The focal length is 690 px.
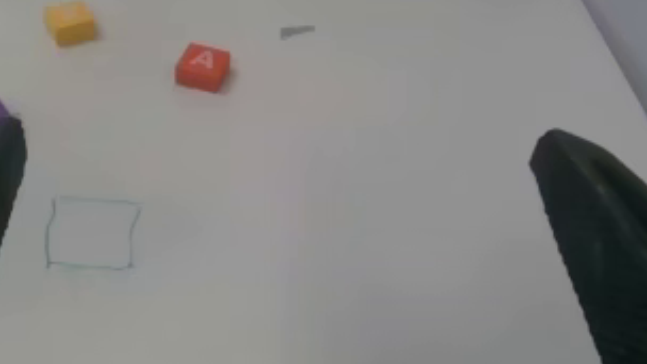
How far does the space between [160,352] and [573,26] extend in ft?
1.395

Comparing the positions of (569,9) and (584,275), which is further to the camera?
(569,9)

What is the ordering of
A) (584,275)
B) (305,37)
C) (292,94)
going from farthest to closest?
(305,37) > (292,94) > (584,275)

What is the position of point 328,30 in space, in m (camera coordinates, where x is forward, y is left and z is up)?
(0.533, -0.002, 0.115)

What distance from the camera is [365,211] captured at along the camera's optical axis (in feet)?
1.353

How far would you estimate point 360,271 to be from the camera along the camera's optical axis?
38.2cm

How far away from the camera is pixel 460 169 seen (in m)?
0.448

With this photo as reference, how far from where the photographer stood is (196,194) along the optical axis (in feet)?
1.319

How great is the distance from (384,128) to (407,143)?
0.019 meters

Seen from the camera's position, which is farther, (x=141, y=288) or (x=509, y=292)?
(x=509, y=292)

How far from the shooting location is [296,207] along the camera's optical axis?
40.7 cm

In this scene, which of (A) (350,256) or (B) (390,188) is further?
(B) (390,188)

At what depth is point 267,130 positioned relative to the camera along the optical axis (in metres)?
0.448

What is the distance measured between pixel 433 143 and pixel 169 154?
170 mm

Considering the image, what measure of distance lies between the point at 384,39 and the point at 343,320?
0.832 ft

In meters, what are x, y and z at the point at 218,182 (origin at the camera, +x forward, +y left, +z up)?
(0.411, 0.064, 0.000)

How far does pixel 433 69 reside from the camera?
518 millimetres

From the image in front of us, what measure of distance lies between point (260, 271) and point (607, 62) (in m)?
0.333

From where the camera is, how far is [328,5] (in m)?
0.558

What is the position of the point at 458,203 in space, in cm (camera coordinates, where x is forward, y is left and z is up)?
(42.9, -7.9, -1.3)

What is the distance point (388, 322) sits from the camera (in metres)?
0.362

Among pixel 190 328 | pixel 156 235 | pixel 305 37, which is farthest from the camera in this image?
pixel 305 37

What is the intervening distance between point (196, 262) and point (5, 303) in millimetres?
101
